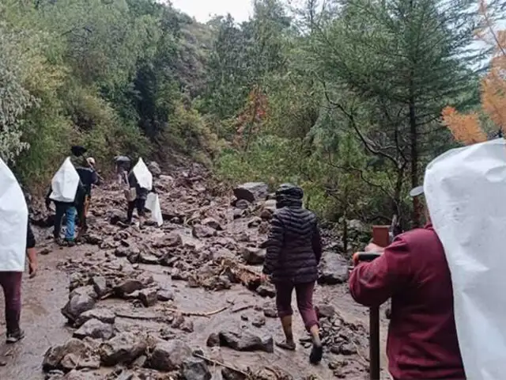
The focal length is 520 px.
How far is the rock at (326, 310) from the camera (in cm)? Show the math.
Edges: (315, 311), (334, 311)
Real span ≈ 23.4 cm
Span in the image = 334 - 315 = 19 px
Distance = focal length · real span / span in the image = 520 · 23.4 / 19 = 640.4 cm
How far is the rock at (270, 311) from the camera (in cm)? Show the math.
Edges: (268, 302), (268, 317)
Real span ≈ 17.7 cm
Span in the image = 317 - 302 = 15 px
Distance = focal length · real span / span in the image = 520 · 17.7 / 15 = 613.6 cm
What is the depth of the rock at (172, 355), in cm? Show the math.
Edges: (149, 355), (191, 355)
Real span ≈ 33.8 cm
Span in the image = 191 - 149 = 42 px
Distance = focal length · real span / span in the image = 520 · 33.8 / 42 = 418.5 cm
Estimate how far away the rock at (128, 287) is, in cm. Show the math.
Edges: (113, 293), (141, 281)
Real span ≈ 37.1 cm
Span in the image = √((141 - 113)² + (293 - 281)²) = 30 px
Distance = focal length · real span / span in the image = 520 · 37.1 / 30 = 643.1 cm
